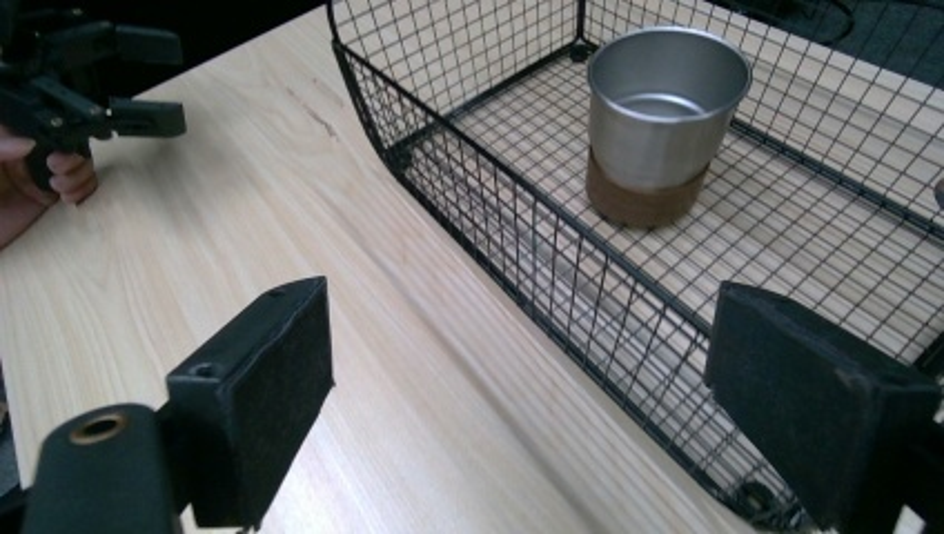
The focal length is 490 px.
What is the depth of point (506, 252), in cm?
30.3
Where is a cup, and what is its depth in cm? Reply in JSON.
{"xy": [666, 72], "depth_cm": 28.2}
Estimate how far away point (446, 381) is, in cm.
26.2
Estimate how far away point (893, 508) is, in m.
0.065
